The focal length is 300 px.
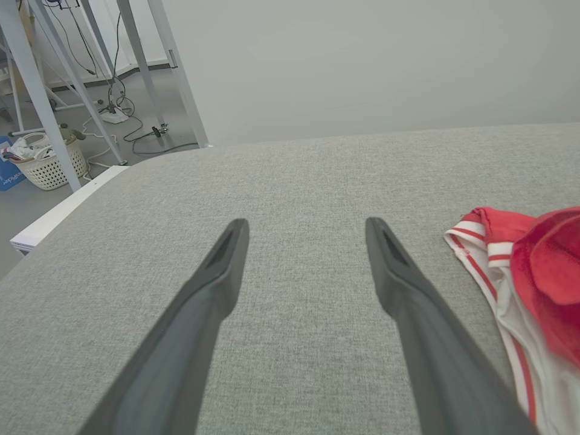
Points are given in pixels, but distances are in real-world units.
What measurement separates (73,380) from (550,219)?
0.991ft

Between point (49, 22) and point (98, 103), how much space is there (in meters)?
1.120

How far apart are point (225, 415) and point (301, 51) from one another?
57.4 centimetres

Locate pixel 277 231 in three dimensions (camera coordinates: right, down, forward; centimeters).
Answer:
(-1.0, 1.1, 25.5)

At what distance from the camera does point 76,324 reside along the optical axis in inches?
8.67

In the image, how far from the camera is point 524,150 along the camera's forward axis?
299mm

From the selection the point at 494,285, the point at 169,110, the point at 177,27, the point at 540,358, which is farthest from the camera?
the point at 169,110

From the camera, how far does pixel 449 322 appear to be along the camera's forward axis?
6.5 cm

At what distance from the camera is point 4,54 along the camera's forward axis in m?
1.776

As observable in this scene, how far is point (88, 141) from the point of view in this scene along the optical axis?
1578 millimetres

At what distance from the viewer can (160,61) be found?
2.465 meters

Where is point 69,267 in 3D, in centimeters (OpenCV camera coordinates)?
(-20.3, 4.6, 27.4)

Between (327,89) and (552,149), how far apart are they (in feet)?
1.306

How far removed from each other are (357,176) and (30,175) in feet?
4.726

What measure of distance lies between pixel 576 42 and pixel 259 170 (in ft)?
1.907

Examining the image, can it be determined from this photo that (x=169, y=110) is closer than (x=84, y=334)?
No

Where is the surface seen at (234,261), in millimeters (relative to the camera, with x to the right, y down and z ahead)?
(-16, 13, 86)

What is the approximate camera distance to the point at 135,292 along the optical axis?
0.233 meters

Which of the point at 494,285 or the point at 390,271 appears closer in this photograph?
the point at 390,271

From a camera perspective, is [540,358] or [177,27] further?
[177,27]

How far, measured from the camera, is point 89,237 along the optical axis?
30.5 cm

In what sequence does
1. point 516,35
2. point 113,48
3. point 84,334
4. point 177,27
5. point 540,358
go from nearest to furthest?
point 540,358 → point 84,334 → point 516,35 → point 177,27 → point 113,48

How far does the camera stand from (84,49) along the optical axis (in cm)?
211.6
